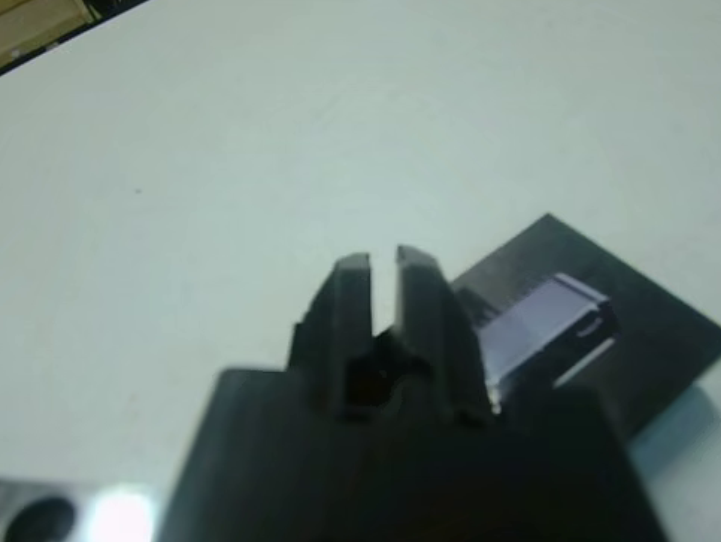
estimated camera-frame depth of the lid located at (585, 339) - 9.2 cm
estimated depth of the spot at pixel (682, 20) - 18.1 cm
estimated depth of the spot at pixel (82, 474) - 12.8 cm
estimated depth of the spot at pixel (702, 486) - 8.5 cm
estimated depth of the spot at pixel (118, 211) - 20.5 cm
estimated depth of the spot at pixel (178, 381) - 14.0 cm
